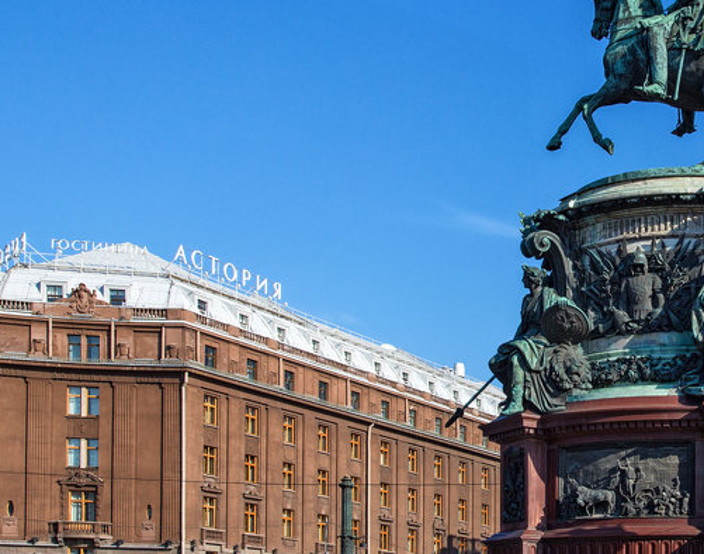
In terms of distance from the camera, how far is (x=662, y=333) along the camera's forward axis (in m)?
26.9

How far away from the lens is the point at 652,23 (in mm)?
29420

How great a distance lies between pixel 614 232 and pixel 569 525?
536cm

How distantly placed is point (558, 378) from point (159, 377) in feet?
172

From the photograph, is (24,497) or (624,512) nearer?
(624,512)

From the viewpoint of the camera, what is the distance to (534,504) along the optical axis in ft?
87.6

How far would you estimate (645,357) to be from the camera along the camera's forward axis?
87.0 feet

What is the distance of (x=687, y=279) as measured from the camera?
88.9 feet

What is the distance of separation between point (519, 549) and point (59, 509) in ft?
172

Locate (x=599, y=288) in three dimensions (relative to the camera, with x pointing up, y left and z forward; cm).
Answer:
(-21, -433, 2797)

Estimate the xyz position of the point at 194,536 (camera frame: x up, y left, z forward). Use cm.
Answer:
(-1232, 746, 7677)

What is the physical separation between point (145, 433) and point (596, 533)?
53706 mm

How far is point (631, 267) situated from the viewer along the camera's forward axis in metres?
27.4

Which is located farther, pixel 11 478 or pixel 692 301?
pixel 11 478

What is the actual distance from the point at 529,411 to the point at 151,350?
52761 mm

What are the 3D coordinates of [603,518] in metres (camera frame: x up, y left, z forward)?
(-3.90, -4.07, 25.78)

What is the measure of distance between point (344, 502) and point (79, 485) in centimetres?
4476

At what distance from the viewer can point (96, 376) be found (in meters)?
77.7

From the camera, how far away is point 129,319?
78560 millimetres

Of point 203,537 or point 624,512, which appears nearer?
point 624,512

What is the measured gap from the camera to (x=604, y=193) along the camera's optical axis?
1111 inches
